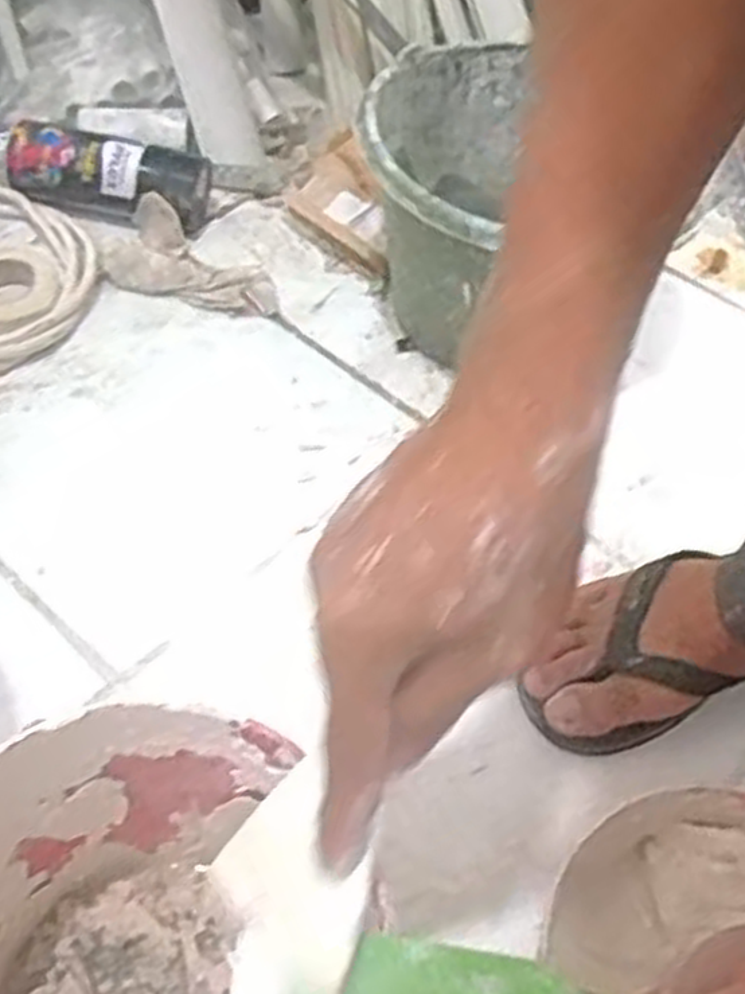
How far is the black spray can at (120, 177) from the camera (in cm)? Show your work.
Edge pixels: (5, 153), (209, 198)
Physical size ≈ 18.1 cm
Size in the image = sqrt((209 - 5)^2 + (198 - 153)^2) = 209 px
Focal length ≈ 1010 px
Depth = focal length * physical size / size in the image = 1010 * 18.1 / 209 = 87.5 cm
